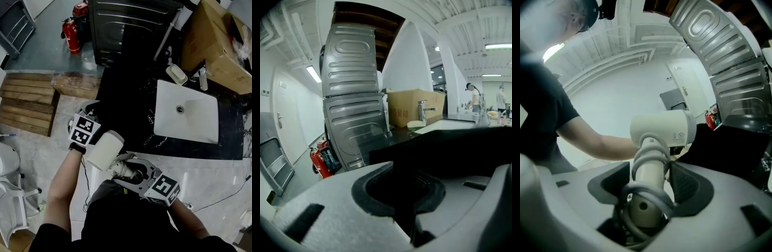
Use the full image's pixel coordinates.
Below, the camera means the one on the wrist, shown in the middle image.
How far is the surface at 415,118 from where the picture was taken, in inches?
25.6

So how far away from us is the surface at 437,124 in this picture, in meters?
0.516

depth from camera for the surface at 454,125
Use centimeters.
46.7

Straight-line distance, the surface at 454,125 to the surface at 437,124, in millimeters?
166

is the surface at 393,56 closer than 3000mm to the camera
Yes

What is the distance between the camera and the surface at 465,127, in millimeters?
390

